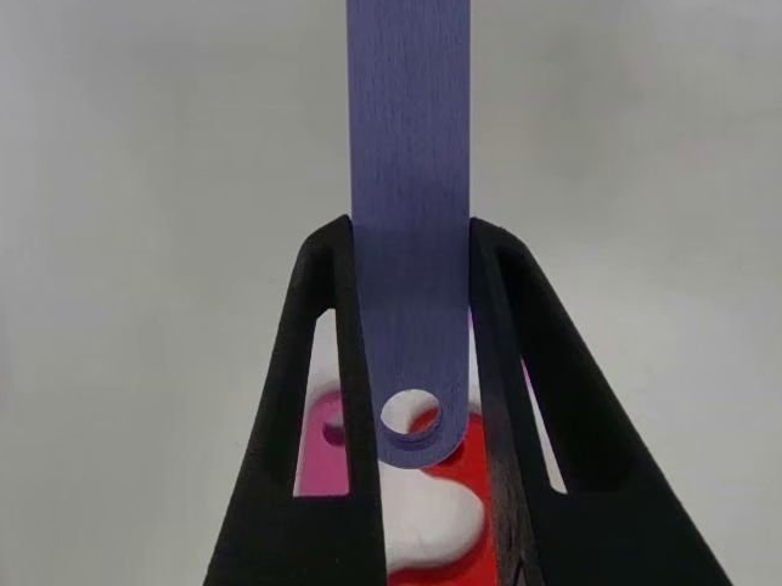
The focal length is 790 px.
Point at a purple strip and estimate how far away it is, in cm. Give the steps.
Location: (405, 13)
Opposite edges: (352, 174), (468, 174)
Size in the image = 468 - 352 = 116 px
Physical size ≈ 1.8 cm
Distance = focal length × physical size / size in the image = 790 × 1.8 / 116 = 12.3 cm
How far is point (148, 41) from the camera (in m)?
0.185
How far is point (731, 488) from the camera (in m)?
0.222
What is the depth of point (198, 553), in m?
0.218
